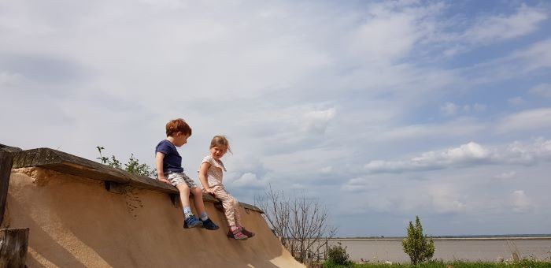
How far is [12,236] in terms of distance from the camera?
2.17 metres

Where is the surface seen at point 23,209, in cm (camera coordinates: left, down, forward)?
(152, 45, 264)

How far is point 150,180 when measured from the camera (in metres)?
3.92

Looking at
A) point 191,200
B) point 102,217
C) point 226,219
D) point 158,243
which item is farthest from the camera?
point 226,219

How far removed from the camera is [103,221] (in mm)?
3250

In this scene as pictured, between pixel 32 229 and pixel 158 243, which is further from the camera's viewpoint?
pixel 158 243

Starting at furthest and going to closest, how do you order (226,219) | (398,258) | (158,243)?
(398,258) > (226,219) > (158,243)

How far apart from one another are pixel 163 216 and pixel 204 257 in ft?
2.49

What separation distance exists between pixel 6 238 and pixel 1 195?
36 cm

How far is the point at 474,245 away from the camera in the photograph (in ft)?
128

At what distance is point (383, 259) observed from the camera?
21.6 meters

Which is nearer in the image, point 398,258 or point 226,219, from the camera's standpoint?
point 226,219

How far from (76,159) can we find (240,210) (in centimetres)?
429

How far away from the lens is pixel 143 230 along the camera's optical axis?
3770 millimetres

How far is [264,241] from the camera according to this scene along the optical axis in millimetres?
7578

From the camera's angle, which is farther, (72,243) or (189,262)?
(189,262)

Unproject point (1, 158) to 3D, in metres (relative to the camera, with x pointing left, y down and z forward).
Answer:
(1.49, 0.13, 2.39)

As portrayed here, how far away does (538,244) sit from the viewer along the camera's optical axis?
32.6 m

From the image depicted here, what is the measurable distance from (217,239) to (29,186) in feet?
9.83

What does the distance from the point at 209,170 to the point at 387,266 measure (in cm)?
1055

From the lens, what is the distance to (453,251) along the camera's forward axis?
29844 millimetres

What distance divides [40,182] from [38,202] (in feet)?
0.41

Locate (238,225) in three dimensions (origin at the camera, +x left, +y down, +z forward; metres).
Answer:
(0.50, 1.22, 5.84)
